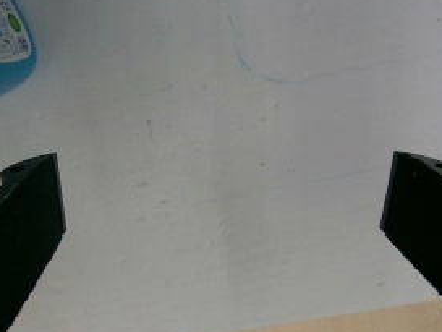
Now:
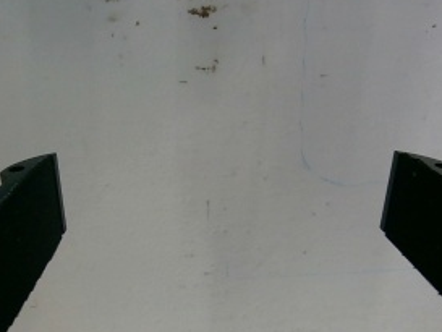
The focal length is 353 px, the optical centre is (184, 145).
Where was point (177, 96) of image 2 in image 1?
[93, 8]
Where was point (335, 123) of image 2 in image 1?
[268, 14]
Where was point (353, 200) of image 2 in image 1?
[303, 98]
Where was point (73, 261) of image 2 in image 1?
hidden
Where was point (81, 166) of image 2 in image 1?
[10, 100]
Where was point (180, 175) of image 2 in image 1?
[114, 96]
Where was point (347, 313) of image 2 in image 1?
[320, 227]
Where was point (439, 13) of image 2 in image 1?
out of view
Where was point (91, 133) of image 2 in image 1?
hidden
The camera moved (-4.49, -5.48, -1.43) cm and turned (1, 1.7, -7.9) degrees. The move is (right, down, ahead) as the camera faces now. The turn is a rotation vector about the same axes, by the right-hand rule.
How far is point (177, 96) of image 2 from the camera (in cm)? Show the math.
Same point in image 1: (93, 8)
Lens distortion: small
Without the rotation = (93, 8) rotated by (-1, -1.7, 7.9) degrees = (102, 2)
Parallax in y = 2 - 96 = -94 px
Pixels from centre = 2 - 145 = -143 px
Depth = (focal length · move down - pixels from centre · move ahead) / parallax = (353 · (-5.48) - (-143) · (-1.43)) / (-94) = (-1934.44 - 204.49) / (-94) = -2138.93 / (-94) = 22.8 cm
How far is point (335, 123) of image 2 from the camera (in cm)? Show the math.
Same point in image 1: (268, 14)
Lens distortion: small
Without the rotation = (268, 14) rotated by (-1, -1.7, 7.9) degrees = (273, 34)
Parallax in y = 34 - 123 = -89 px
Pixels from centre = 34 - 145 = -111 px
Depth = (focal length · move down - pixels from centre · move ahead) / parallax = (353 · (-5.48) - (-111) · (-1.43)) / (-89) = (-1934.44 - 158.73) / (-89) = -2093.17 / (-89) = 23.5 cm
